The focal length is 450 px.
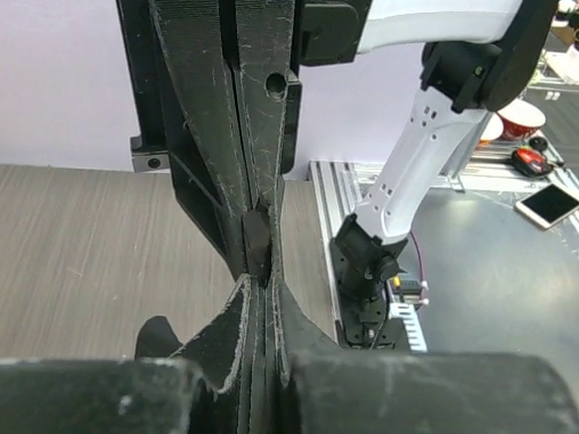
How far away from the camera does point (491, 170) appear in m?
0.975

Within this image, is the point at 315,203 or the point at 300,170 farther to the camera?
the point at 300,170

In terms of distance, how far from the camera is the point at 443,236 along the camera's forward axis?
32.06 inches

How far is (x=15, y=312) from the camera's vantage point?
59.1cm

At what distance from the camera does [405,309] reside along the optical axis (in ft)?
2.263

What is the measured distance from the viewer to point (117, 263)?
67.4cm

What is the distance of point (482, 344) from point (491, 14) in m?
0.472

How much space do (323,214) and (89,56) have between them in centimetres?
47.3

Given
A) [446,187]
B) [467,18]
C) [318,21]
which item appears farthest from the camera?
[446,187]

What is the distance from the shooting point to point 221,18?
161mm

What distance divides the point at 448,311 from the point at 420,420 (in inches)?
28.29

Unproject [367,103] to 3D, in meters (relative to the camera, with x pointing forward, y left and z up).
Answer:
(0.831, -0.142, 0.208)

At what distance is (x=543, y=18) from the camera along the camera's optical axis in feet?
1.255

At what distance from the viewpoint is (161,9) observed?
0.481 ft

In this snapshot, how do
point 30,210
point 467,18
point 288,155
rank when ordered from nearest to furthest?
point 288,155, point 467,18, point 30,210

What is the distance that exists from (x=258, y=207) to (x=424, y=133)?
37.6 cm

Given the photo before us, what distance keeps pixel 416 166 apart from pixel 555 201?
1.840 feet

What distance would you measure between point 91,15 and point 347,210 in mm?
527

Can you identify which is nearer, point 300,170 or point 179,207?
point 179,207

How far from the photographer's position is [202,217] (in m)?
0.196

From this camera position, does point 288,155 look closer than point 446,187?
Yes

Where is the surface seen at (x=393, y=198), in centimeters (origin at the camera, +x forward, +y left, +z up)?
(54.6, -12.5, 2.2)

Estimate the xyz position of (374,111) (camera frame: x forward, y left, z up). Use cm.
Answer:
(84.4, -15.7, 19.7)
